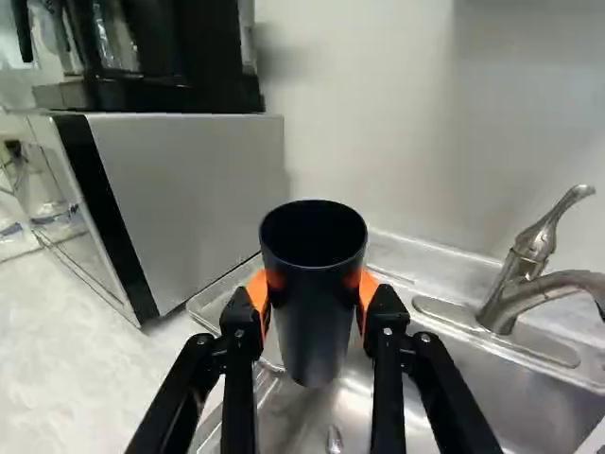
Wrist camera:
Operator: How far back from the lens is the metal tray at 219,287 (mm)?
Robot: 450 millimeters
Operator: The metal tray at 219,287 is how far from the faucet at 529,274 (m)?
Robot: 0.519 meters
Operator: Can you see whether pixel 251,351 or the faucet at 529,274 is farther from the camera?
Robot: the faucet at 529,274
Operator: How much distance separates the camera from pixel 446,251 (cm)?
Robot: 47.1 centimeters
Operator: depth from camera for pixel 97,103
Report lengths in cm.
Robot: 25.4 centimeters
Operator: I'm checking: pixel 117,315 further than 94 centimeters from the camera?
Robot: nope
